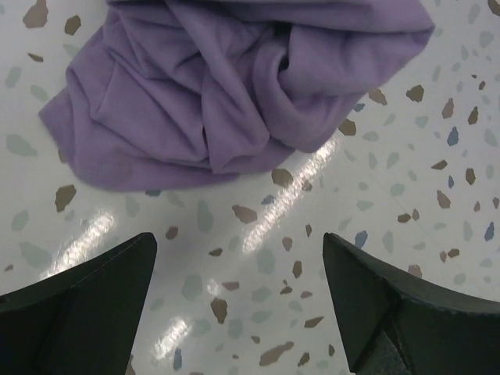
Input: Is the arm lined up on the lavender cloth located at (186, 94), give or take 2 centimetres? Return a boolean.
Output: False
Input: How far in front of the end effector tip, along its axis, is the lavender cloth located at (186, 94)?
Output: 86 millimetres.
